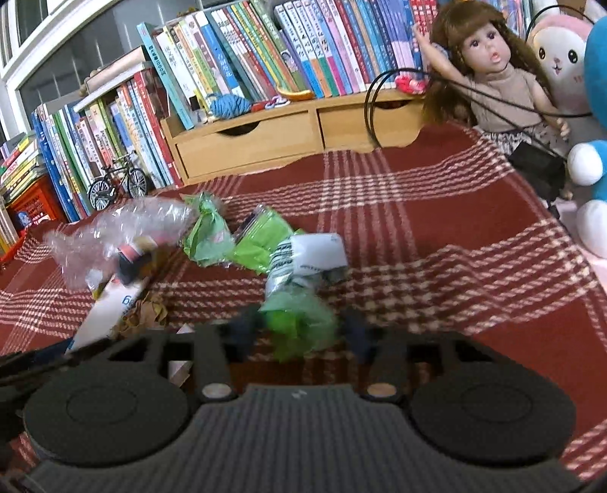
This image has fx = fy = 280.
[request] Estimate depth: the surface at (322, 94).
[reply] 401 mm
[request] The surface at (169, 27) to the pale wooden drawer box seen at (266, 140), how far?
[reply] 307 mm
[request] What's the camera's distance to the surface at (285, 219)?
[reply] 284 mm
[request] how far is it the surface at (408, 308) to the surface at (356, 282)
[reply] 43 mm
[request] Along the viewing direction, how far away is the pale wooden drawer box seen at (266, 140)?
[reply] 431 mm
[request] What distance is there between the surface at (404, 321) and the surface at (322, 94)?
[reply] 371 mm
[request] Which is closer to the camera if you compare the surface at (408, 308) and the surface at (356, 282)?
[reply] the surface at (408, 308)
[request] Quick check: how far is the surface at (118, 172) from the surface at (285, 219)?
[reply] 439 mm
